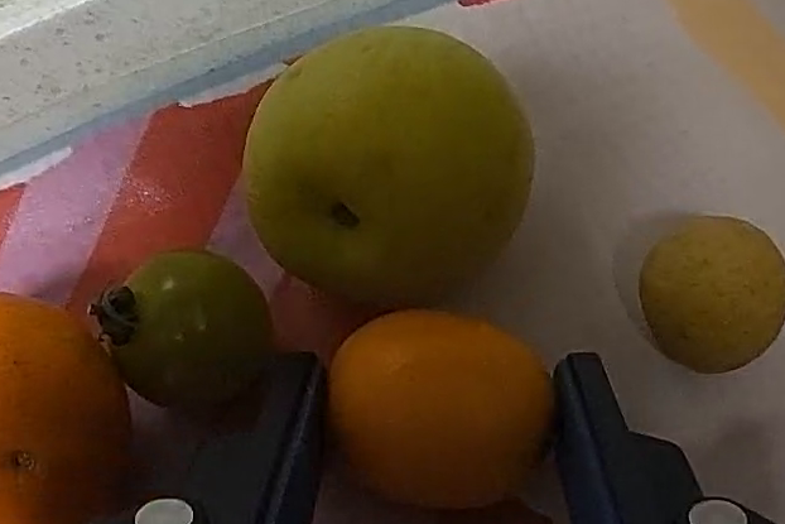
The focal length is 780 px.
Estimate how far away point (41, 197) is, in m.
0.151
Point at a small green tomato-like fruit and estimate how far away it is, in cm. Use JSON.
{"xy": [193, 327], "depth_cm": 11.8}
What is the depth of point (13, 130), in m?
0.151
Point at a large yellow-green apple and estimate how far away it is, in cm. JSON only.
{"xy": [389, 163], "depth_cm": 11.4}
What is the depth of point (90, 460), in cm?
10.4
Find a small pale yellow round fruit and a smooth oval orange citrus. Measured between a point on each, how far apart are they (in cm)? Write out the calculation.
Small pale yellow round fruit: pixel (714, 293), depth ≈ 12.0 cm
Smooth oval orange citrus: pixel (439, 409), depth ≈ 10.2 cm
Offset across the image ≈ 4.7 cm
Depth offset = 12.0 - 10.2 = 1.8 cm
Straight-line distance = √(offset across the image² + depth offset²) = √(4.7² + 1.8²) = 5.0 cm
